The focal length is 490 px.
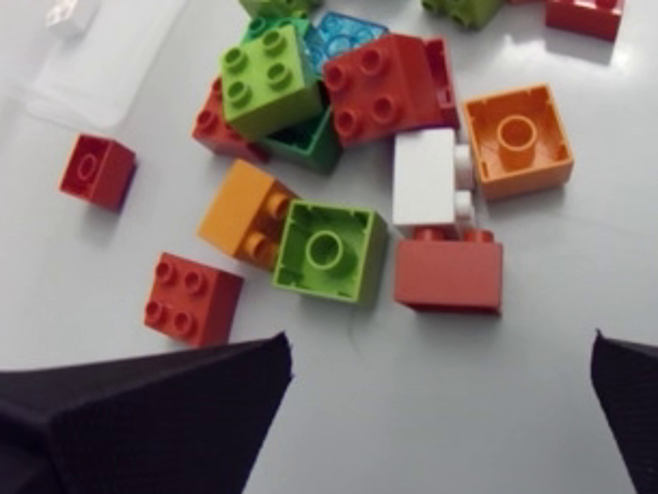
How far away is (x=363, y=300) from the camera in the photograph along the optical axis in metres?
0.163

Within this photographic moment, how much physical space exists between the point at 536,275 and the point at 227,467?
0.399 feet

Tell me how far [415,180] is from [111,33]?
180mm

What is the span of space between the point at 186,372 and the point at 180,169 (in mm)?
170

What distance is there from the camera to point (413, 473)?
0.520 feet

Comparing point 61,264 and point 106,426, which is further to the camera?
point 61,264

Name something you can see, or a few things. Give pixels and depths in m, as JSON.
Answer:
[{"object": "coral brick", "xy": [449, 275], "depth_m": 0.139}]

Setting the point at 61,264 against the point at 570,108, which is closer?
the point at 570,108

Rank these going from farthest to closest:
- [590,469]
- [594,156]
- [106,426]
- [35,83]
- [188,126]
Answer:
[188,126] > [35,83] > [594,156] > [590,469] > [106,426]

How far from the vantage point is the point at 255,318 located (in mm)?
194

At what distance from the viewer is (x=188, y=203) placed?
0.219 meters

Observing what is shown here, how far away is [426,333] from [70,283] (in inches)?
7.51

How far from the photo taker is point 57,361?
23.4 cm

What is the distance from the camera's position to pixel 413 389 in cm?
16.5

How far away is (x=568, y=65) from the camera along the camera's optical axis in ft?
0.555

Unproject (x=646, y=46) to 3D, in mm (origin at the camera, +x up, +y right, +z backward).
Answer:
(84, 127, -158)

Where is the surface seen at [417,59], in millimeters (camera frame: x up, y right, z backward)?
(63, 28, -153)

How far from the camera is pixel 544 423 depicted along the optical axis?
0.146 metres
